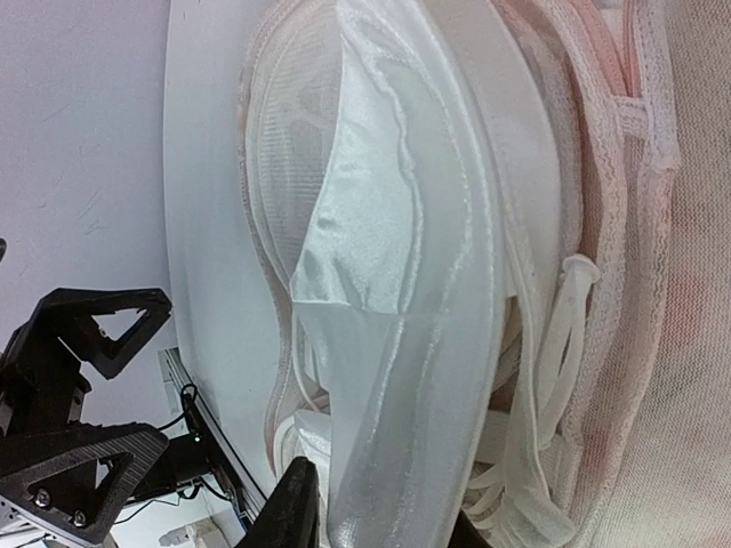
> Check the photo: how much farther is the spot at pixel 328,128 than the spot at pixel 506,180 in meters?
0.074 m
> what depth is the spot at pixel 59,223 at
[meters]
0.420 m
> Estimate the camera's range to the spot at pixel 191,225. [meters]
0.393 m
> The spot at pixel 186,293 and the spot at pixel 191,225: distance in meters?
0.113 m
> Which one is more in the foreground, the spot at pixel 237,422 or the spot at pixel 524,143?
The spot at pixel 524,143
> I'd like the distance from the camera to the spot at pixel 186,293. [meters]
0.467 m
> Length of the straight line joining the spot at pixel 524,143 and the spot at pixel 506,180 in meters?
0.009 m
